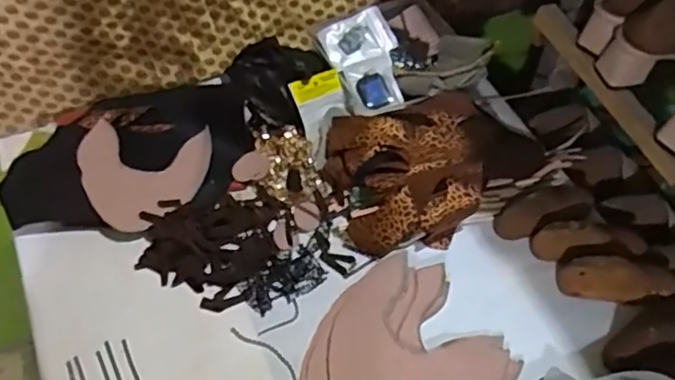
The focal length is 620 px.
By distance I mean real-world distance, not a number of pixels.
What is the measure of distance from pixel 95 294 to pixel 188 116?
27.2 centimetres

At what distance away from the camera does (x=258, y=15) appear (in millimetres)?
987

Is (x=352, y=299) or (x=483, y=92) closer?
(x=352, y=299)

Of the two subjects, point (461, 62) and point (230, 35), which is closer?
point (461, 62)

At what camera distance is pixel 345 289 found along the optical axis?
73.2 centimetres

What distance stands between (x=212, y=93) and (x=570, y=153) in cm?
50.2

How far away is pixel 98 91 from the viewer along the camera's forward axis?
3.233 feet

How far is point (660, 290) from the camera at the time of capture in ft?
2.362

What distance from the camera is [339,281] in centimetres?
74.5

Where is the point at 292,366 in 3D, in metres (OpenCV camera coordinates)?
(-0.049, 0.192, 0.678)

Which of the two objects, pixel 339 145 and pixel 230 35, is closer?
pixel 339 145

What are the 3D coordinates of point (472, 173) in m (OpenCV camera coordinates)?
(0.161, -0.020, 0.744)

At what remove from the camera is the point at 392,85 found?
34.73 inches

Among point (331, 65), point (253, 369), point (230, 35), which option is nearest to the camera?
point (253, 369)

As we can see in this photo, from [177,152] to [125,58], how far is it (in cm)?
23.7

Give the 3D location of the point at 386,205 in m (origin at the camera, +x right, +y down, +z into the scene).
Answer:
(0.059, 0.018, 0.749)

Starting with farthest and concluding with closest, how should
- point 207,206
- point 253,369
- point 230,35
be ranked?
1. point 230,35
2. point 207,206
3. point 253,369

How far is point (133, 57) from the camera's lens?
0.969 metres

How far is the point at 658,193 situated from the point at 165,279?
2.257 feet

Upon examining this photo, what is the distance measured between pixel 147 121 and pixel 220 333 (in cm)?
33.3

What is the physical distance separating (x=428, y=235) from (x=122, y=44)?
21.57 inches

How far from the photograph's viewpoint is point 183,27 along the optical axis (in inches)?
37.84

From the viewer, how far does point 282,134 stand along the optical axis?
0.823 metres
